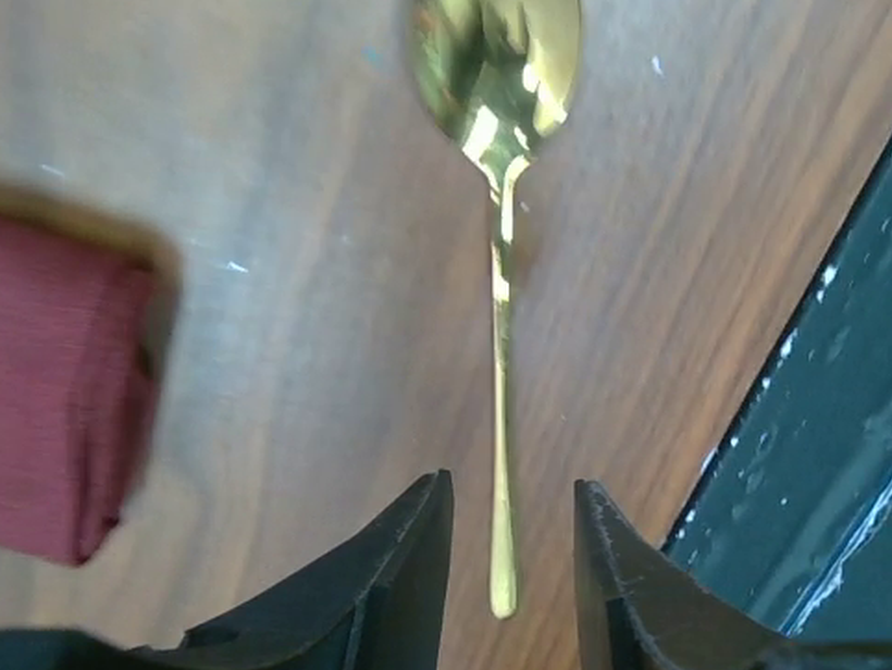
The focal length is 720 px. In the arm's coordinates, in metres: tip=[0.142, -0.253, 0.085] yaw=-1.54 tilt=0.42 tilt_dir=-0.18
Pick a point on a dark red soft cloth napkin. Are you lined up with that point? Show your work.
Dark red soft cloth napkin: pixel (50, 393)
Going straight down, the gripper lands at: (497, 355)
Error right in the picture: about -0.108 m
Error up in the picture: about 0.006 m, after correcting for the viewing angle (in raw pixels, the point is below the landing spot)
Picture right, in the arm's axes = (cos(yaw), sin(yaw)) = (cos(-1.54), sin(-1.54)) = (0.031, -1.000)
Picture up, in the arm's axes = (-sin(yaw), cos(yaw)) = (1.000, 0.031)
Move = error right * picture right + error up * picture up = -0.108 * (0.031, -1.000) + 0.006 * (1.000, 0.031) = (0.003, 0.108) m
Goal = tip + move = (0.142, -0.253) + (0.003, 0.108) = (0.145, -0.145) m
Distance to move = sqrt(0.003^2 + 0.108^2) = 0.108 m
Lined up (within 0.02 m)? 0.108 >= 0.02, so no
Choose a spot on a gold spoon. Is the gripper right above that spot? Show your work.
Gold spoon: pixel (495, 23)
Going straight down, the gripper lands at: (497, 355)
Error right in the picture: about 0.001 m
Error up in the picture: about 0.087 m
Picture right, in the arm's axes = (cos(yaw), sin(yaw)) = (cos(-1.54), sin(-1.54)) = (0.031, -1.000)
Picture up, in the arm's axes = (-sin(yaw), cos(yaw)) = (1.000, 0.031)
Move = error right * picture right + error up * picture up = 0.001 * (0.031, -1.000) + 0.087 * (1.000, 0.031) = (0.087, 0.002) m
Goal = tip + move = (0.142, -0.253) + (0.087, 0.002) = (0.229, -0.251) m
Distance to move = sqrt(0.087^2 + 0.002^2) = 0.087 m
Lined up (within 0.02 m)? 0.087 >= 0.02, so no
